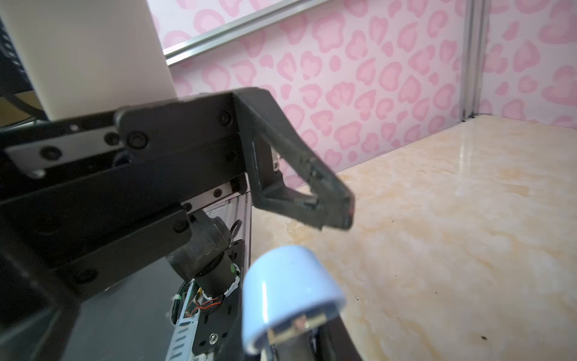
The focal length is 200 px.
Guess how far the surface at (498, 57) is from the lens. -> 52.8 centimeters.
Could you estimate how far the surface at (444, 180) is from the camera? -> 41.3 centimeters.
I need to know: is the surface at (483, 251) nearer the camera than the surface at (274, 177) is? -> No.
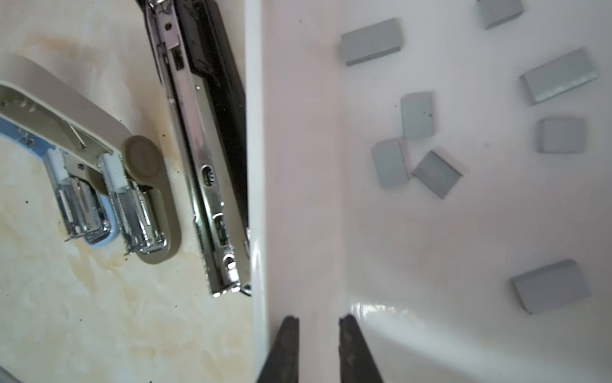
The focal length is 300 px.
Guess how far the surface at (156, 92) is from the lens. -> 17.6 centimeters.
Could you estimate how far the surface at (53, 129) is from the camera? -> 14.2 centimeters.
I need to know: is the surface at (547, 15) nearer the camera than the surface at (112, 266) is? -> Yes.
